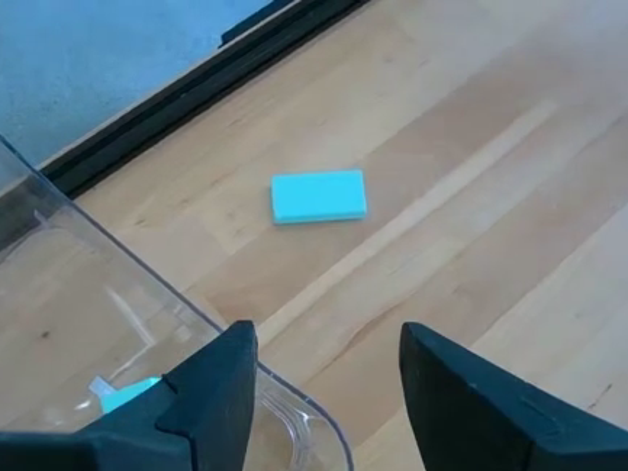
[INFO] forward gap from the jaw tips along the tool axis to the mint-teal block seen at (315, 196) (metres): 0.21
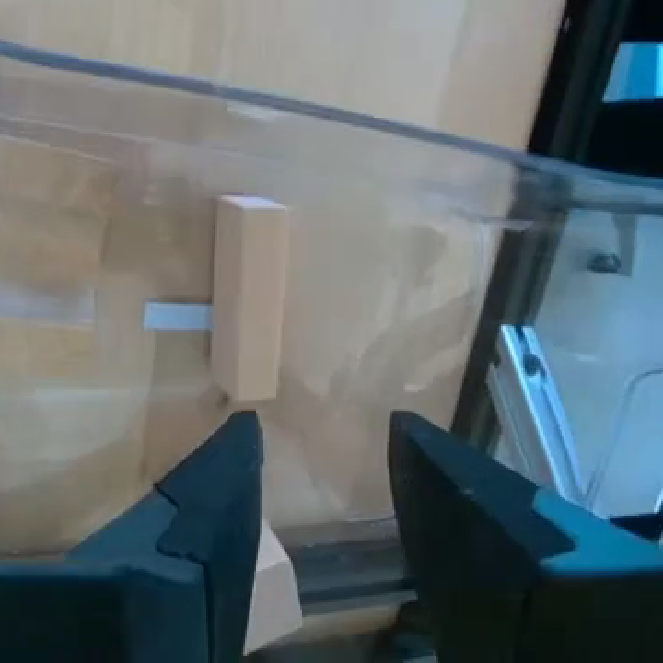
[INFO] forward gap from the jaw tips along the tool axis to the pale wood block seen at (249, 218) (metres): 0.10
